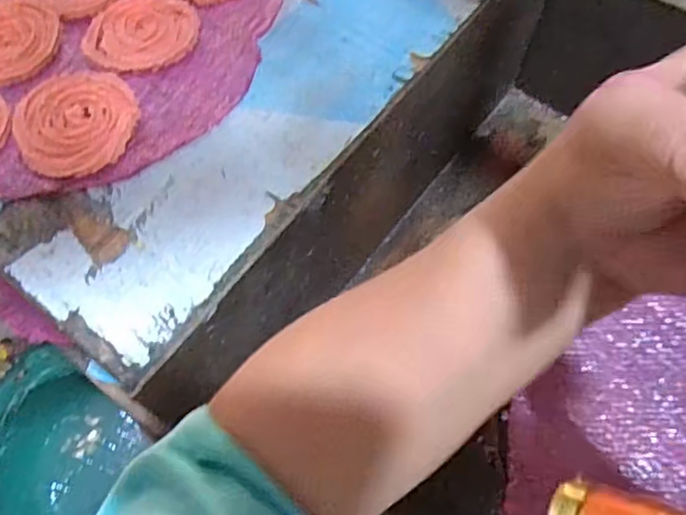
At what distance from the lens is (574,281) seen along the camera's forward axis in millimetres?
203

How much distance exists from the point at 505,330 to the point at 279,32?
32.0 cm

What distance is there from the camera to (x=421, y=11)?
1.489ft

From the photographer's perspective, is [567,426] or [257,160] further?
[257,160]

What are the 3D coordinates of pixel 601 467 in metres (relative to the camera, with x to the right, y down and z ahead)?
(0.138, 0.113, 0.354)

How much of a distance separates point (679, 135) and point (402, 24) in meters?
0.350

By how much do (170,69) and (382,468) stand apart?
31.8cm

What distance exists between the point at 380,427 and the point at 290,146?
0.223 metres

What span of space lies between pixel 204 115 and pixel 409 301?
25.0 centimetres

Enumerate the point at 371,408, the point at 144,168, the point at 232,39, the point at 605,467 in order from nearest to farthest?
the point at 371,408, the point at 605,467, the point at 144,168, the point at 232,39

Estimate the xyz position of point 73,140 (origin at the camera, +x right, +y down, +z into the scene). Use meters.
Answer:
(-0.179, -0.077, 0.391)

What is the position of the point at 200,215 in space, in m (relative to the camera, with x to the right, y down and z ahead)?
(-0.091, -0.027, 0.382)

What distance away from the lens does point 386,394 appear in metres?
0.227

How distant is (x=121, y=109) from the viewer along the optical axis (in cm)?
40.8

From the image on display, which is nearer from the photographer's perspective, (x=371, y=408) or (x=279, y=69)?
(x=371, y=408)

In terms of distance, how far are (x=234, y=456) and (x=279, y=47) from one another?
0.994 feet

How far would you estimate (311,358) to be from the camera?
0.240 metres

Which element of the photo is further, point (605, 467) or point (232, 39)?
point (232, 39)

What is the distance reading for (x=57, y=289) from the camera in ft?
1.175

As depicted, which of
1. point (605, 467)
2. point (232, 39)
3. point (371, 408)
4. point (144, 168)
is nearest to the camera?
point (371, 408)

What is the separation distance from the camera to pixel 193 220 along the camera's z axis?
38.0 cm

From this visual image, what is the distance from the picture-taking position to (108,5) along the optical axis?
0.451m

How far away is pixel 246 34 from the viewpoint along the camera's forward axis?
444mm
